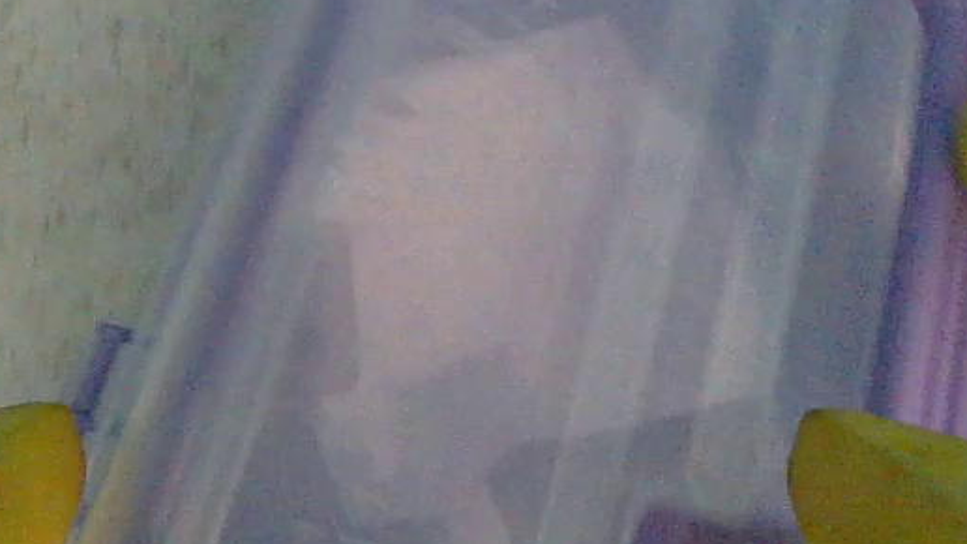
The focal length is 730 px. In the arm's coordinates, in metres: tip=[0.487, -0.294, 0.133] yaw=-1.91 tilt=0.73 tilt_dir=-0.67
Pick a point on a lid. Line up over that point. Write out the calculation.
Lid: at (587, 197)
Where the gripper would land: (322, 386)
Offset right in the picture ≈ 0.081 m
Offset up in the picture ≈ 0.056 m
Picture right, in the arm's axes = (cos(yaw), sin(yaw)) = (cos(-1.91), sin(-1.91)) = (-0.333, -0.943)
Picture up, in the arm's axes = (-sin(yaw), cos(yaw)) = (0.943, -0.333)
Move = offset right × picture right + offset up × picture up = 0.081 × (-0.333, -0.943) + 0.056 × (0.943, -0.333) = (0.026, -0.095) m
Target = tip + move = (0.487, -0.294) + (0.026, -0.095) = (0.513, -0.389) m
Distance to move = √(0.026² + (-0.095)²) = 0.098 m
Lined up before moving (within 0.02 m)? 0.098 ≥ 0.02, so no
